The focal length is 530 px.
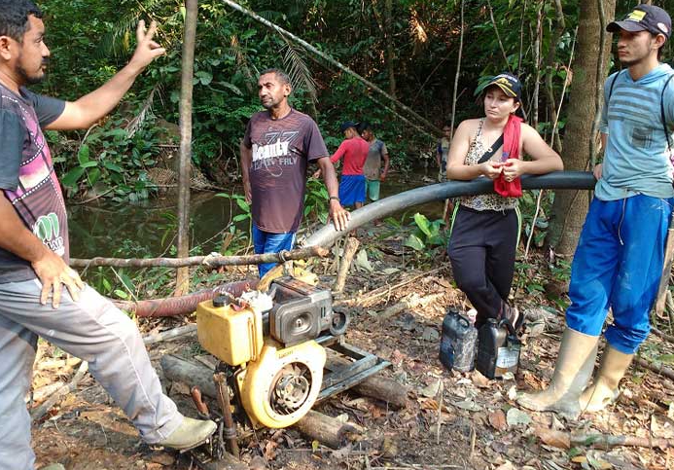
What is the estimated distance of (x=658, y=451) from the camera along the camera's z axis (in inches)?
99.8

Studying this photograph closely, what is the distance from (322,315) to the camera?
236cm

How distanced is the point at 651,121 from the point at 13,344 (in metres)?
3.02

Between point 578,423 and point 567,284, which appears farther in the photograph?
point 567,284

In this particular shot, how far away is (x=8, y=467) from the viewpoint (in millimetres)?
2061

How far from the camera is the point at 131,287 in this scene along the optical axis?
4.91 meters

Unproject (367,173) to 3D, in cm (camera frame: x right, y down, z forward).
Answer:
(53, -108, 927)

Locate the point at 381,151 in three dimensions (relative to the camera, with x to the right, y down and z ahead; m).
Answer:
(0.81, -1.51, 9.51)

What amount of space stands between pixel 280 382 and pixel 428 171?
13.7 m

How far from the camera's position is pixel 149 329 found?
157 inches

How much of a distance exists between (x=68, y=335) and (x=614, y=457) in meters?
2.46

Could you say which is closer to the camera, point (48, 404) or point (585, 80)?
point (48, 404)

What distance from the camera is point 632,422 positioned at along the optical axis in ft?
9.16

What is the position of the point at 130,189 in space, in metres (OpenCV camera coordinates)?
(-4.10, -0.91, 10.47)

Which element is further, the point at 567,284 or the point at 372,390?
the point at 567,284

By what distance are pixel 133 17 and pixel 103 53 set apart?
114cm

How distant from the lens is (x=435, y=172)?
15.3 m

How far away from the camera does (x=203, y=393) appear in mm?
2714

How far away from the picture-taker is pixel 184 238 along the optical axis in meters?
4.38

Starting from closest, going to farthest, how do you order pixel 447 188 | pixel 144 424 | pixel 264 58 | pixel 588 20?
pixel 144 424 → pixel 447 188 → pixel 588 20 → pixel 264 58

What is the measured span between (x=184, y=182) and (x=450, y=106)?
14.7m

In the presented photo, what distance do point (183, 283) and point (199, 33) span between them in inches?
394

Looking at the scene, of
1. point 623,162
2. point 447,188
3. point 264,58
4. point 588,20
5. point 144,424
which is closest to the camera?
point 144,424
